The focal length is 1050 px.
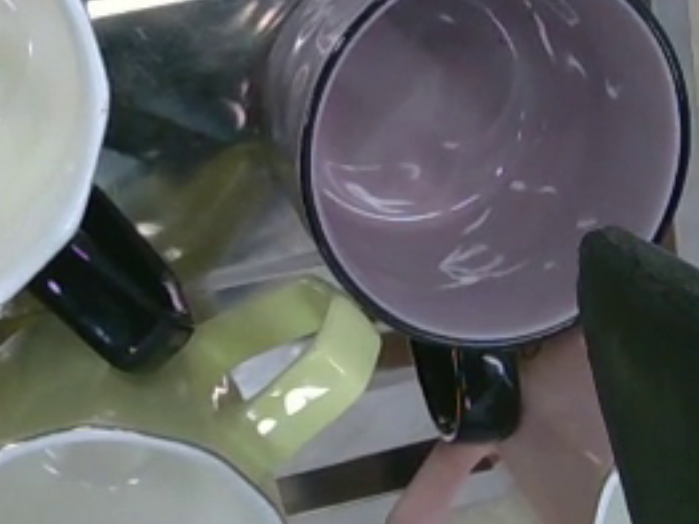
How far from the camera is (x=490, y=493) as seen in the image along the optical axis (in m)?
0.347

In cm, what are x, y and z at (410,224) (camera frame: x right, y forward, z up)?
(1.7, 30.5, 1.1)

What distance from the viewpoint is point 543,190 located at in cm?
27.9

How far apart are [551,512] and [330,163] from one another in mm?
115

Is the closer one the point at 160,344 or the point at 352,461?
the point at 160,344

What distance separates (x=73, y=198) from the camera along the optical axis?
189mm

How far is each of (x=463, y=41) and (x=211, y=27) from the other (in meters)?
0.073

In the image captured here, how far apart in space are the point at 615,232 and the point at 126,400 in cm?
11.0

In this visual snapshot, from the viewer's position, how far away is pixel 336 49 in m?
0.214

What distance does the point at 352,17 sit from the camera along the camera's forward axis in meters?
0.216

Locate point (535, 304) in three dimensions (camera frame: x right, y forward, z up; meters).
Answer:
(0.043, 0.249, -0.009)

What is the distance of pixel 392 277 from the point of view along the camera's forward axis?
0.259 metres

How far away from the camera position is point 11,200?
21.1 centimetres

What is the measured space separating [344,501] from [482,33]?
152mm

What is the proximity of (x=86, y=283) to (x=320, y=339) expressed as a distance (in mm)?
50

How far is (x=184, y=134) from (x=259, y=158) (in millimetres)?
23

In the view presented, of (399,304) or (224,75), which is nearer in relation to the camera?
(399,304)

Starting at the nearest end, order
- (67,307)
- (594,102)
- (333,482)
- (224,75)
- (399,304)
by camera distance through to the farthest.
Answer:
1. (67,307)
2. (399,304)
3. (594,102)
4. (224,75)
5. (333,482)

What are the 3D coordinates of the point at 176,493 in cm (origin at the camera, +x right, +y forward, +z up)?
(-4.5, 27.3, -5.9)

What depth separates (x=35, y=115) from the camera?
0.879 feet

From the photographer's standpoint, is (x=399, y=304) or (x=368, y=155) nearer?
(x=399, y=304)

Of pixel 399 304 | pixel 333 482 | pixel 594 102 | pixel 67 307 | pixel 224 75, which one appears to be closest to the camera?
pixel 67 307

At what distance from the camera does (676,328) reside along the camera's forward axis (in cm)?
11.7
